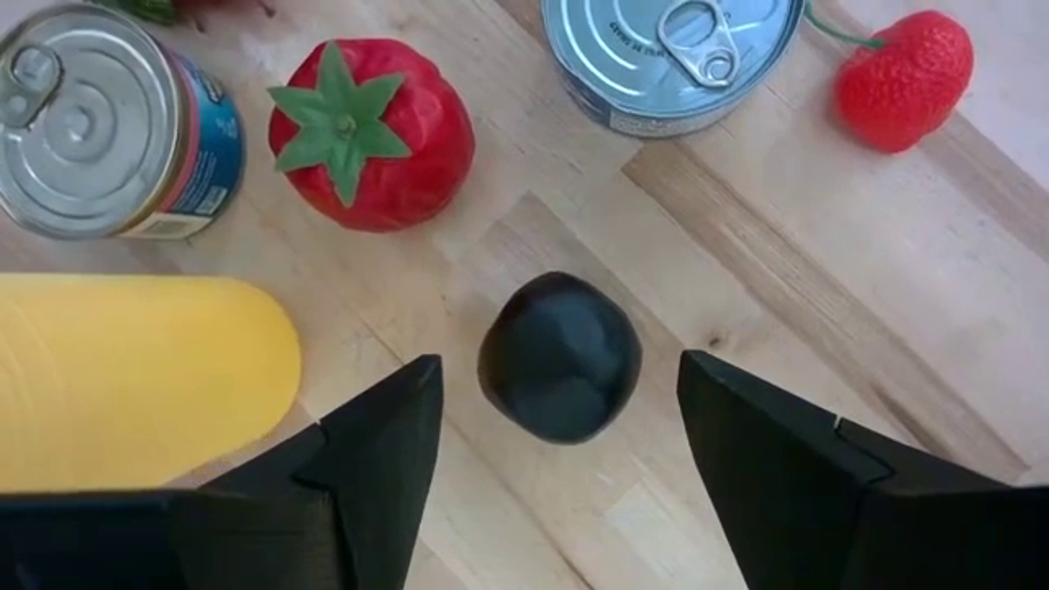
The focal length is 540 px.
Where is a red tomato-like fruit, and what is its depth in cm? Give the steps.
Pixel: (369, 133)
Edge pixels: (305, 60), (440, 210)
Size in the image = sqrt((440 - 305)^2 + (210 - 60)^2) = 202 px
Actual size: about 6.3 cm
Depth = focal length * actual size / size in the image = 540 * 6.3 / 202 = 16.8 cm
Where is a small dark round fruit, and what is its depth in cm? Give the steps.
Pixel: (559, 356)
Edge pixels: (518, 425), (604, 295)
Size in the image = sqrt((604 - 518)^2 + (425 - 295)^2) = 156 px
Actual size: about 4.9 cm
Depth = focal length * actual size / size in the image = 540 * 4.9 / 156 = 17.0 cm
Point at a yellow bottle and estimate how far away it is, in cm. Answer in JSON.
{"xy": [140, 369], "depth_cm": 14.4}
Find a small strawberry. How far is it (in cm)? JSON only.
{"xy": [905, 82], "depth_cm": 16.8}
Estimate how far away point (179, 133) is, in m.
0.189
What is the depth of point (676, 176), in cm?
20.6
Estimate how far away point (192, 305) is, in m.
0.176
